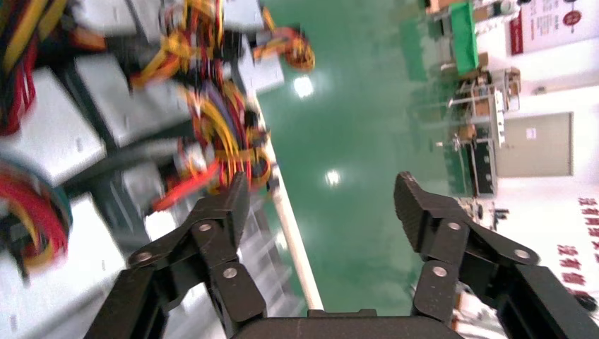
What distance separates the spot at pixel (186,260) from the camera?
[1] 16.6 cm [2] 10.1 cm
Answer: [2] 10.1 cm
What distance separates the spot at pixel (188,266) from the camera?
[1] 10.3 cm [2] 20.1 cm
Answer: [1] 10.3 cm
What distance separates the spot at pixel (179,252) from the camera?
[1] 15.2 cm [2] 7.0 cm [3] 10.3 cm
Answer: [3] 10.3 cm
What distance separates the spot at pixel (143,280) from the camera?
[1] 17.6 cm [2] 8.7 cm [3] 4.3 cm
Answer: [2] 8.7 cm
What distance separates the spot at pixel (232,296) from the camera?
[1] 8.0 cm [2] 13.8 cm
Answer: [1] 8.0 cm
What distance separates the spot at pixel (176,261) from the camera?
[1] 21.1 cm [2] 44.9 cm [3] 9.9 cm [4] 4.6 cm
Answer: [3] 9.9 cm
